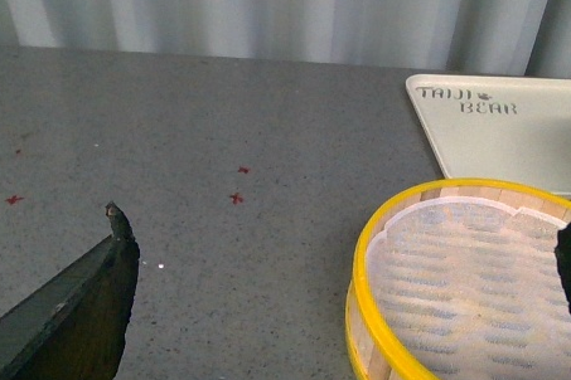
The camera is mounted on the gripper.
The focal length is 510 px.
to reach the steamer basket at (409, 364) do the jaws go right?
yes
In gripper-forward terms, how far away is the steamer basket at (409, 364) from the tips (cm)? Just the number.
9.6
